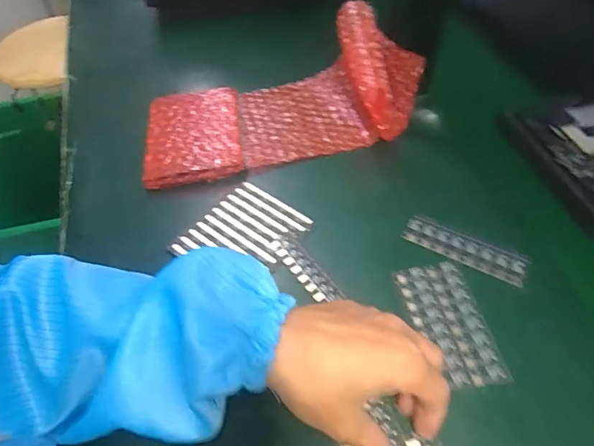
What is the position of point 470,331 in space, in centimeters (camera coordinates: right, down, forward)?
(12.5, 7.8, 33.3)

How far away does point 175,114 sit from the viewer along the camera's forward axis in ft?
1.53

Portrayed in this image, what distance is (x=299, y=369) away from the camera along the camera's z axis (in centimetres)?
24.1

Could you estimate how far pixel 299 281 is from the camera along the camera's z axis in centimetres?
36.3

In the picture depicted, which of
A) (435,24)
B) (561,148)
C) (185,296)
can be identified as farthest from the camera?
(435,24)

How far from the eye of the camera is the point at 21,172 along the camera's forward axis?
79.9 centimetres

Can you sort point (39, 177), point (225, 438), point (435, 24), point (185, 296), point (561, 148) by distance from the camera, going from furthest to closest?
point (39, 177)
point (435, 24)
point (561, 148)
point (225, 438)
point (185, 296)

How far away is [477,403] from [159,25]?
583 mm

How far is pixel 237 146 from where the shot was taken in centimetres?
43.3

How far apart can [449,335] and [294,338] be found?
0.14 metres

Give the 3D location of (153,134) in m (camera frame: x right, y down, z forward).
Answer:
(-0.147, -0.091, 0.452)

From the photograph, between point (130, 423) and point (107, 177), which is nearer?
point (130, 423)

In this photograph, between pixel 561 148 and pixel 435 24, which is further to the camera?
pixel 435 24

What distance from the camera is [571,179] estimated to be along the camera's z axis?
0.39 meters

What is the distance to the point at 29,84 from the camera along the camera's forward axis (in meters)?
1.04

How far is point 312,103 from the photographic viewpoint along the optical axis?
48.9 cm

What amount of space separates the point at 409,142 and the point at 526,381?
0.23m

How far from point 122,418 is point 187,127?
293 millimetres

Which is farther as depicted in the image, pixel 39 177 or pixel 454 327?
pixel 39 177

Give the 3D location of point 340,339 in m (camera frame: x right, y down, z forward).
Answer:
(0.024, 0.063, 0.249)

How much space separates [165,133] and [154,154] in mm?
29

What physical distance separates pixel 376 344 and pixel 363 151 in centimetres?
23.9

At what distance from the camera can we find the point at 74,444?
288 mm
